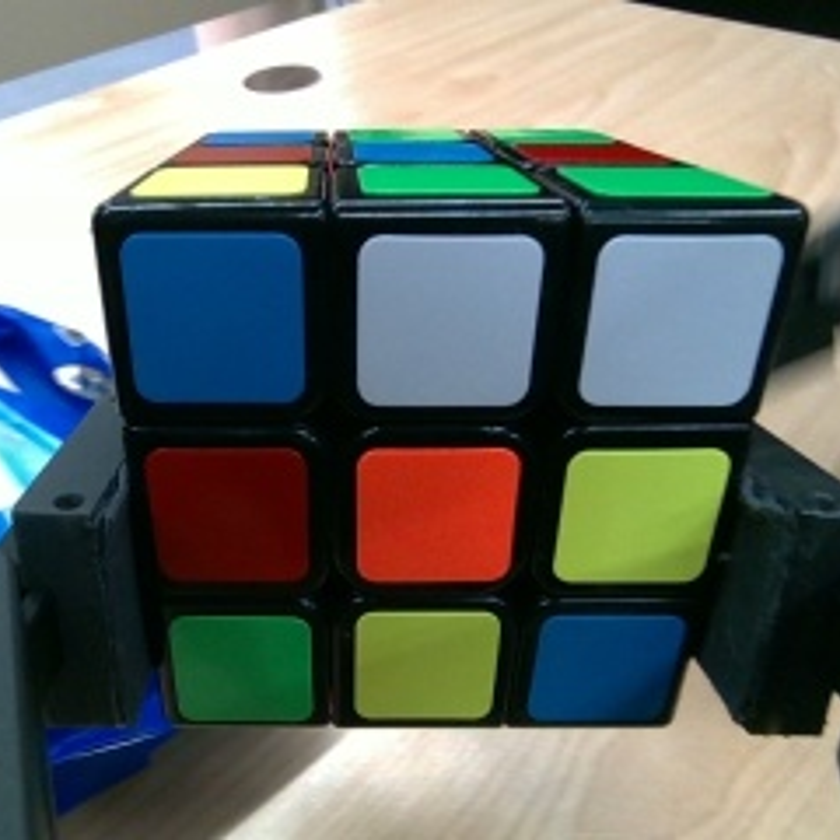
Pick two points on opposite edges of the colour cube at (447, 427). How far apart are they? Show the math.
Actual size ≈ 5.6 cm
Edge pixels: (127, 427), (750, 427)
Size in pixels = 750 − 127 = 623 px
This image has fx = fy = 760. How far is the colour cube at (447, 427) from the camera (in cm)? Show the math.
Depth = focal length × actual size / size in pixels = 760 × 5.6 / 623 = 6.8 cm
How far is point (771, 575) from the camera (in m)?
0.07
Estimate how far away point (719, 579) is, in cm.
7.2
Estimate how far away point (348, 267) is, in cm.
6.4
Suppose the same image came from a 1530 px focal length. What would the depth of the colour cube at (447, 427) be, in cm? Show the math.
Depth = focal length × actual size / size in pixels = 1530 × 5.6 / 623 = 13.8 cm
